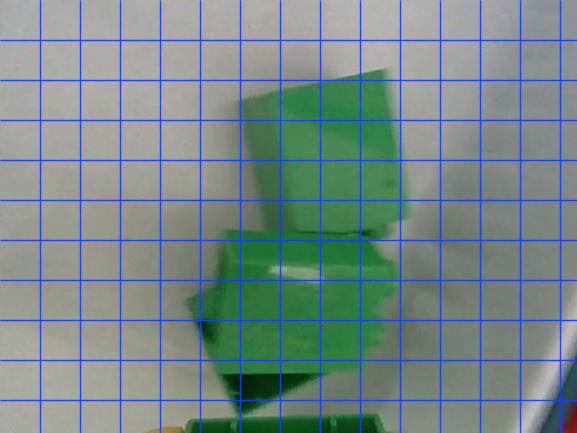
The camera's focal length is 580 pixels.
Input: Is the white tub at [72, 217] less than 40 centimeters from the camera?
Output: yep
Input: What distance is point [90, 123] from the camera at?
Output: Point [90, 123] has a depth from the camera of 15.5 centimeters.
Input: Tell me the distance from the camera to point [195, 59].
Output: From where the picture was taken, point [195, 59] is about 16.1 centimeters away.
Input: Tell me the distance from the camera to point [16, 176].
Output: From the viewpoint of this photo, point [16, 176] is 15.2 centimeters away.
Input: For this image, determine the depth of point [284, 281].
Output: The distance between the camera and point [284, 281] comes out to 13.5 centimeters.
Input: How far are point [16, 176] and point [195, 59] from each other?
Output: The estimated distance from point [195, 59] to point [16, 176] is 5.8 centimeters.
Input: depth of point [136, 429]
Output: Point [136, 429] lies at roughly 17.2 centimeters from the camera.
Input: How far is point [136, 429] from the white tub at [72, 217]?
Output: Point [136, 429] and the white tub at [72, 217] are 6.7 centimeters apart.
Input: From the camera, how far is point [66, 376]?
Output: The estimated depth of point [66, 376] from the camera is 16.4 centimeters.
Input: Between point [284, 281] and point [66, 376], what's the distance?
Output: The straight-line distance between point [284, 281] and point [66, 376] is 7.6 centimeters.
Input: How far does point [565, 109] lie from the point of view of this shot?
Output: The distance between the camera and point [565, 109] comes out to 15.9 centimeters.
